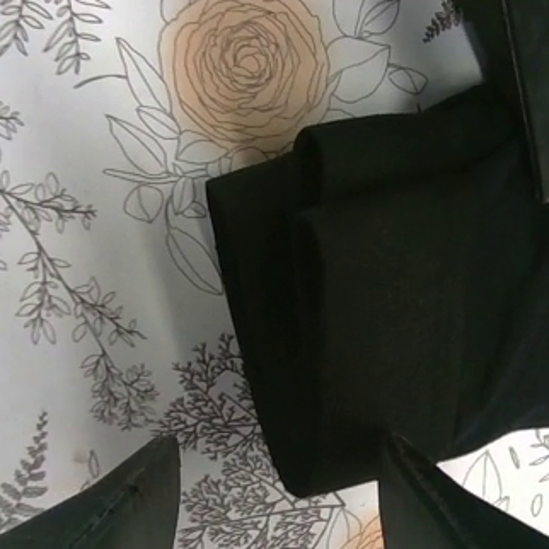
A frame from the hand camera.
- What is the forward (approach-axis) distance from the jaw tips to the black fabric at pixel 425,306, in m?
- 0.017 meters
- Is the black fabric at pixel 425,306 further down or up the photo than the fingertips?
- up
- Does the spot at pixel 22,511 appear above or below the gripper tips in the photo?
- below
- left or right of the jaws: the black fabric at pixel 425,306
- right
